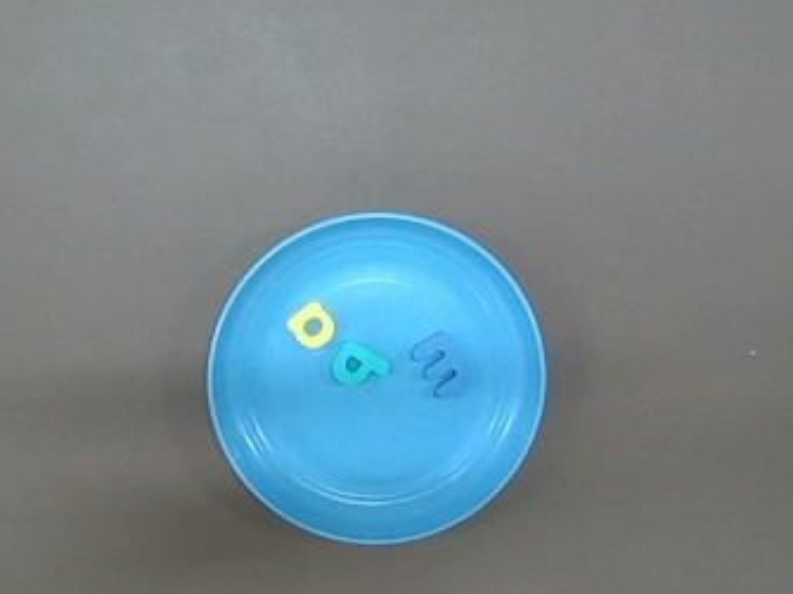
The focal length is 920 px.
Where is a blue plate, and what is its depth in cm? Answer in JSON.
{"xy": [375, 351], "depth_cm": 55.3}
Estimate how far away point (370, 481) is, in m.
0.562
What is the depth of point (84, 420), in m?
0.559
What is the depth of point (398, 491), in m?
0.561
